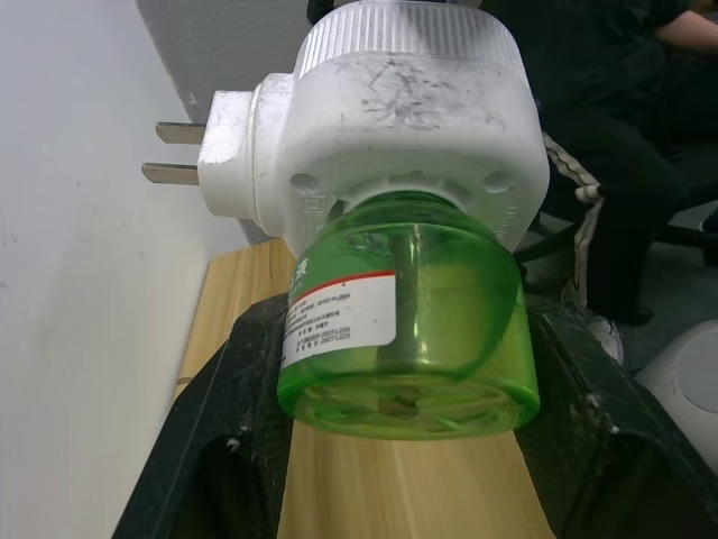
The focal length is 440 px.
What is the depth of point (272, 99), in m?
0.091
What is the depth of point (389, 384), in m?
0.061
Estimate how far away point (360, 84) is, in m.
0.078
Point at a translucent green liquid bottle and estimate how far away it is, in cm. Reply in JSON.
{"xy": [407, 343], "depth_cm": 5.9}
